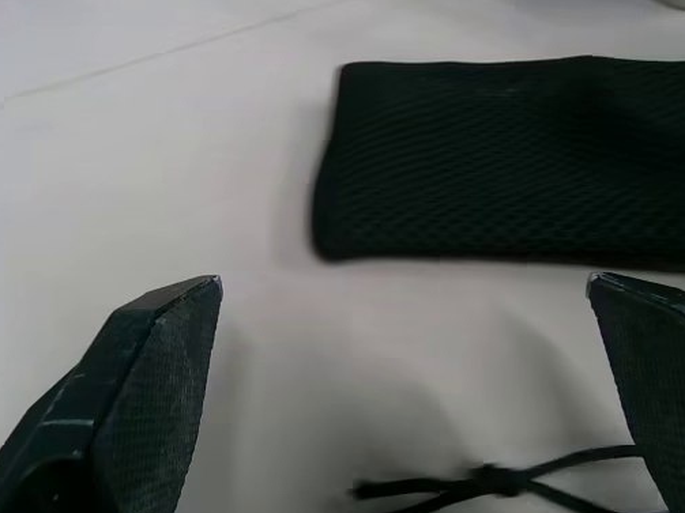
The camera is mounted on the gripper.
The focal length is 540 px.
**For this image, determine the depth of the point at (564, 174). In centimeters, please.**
Approx. 16.6 centimeters.

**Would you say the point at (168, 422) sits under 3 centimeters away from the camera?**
No.

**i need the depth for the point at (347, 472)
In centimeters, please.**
Approx. 11.2 centimeters.

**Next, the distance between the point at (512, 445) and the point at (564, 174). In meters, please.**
Approx. 0.091 meters.

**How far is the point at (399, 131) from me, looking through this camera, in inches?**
Approx. 7.3 inches.

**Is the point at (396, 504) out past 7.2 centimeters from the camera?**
Yes.

